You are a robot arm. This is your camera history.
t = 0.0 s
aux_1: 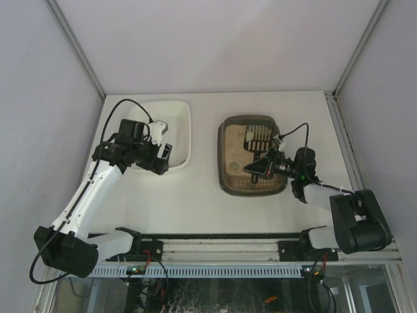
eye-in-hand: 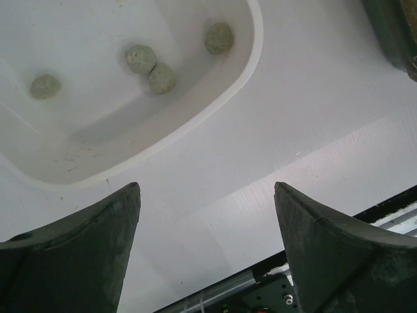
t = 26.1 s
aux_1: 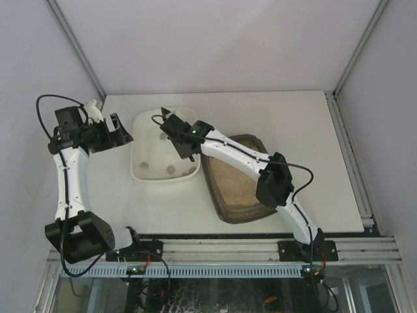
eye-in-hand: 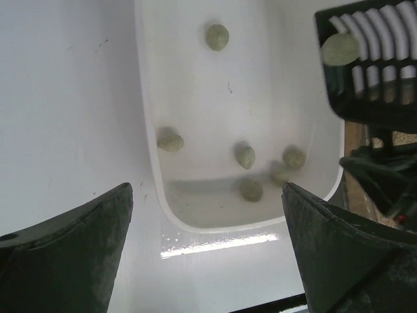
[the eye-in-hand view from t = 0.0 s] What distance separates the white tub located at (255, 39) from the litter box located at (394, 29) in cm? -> Around 14.1 centimetres
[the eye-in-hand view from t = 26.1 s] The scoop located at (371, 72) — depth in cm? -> Around 22.3 centimetres
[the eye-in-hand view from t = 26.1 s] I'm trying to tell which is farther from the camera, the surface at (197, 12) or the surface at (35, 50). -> The surface at (197, 12)
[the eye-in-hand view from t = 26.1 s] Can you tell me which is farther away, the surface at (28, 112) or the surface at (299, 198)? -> The surface at (28, 112)
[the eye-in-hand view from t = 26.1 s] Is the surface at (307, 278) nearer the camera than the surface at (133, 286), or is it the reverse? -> The surface at (307, 278)
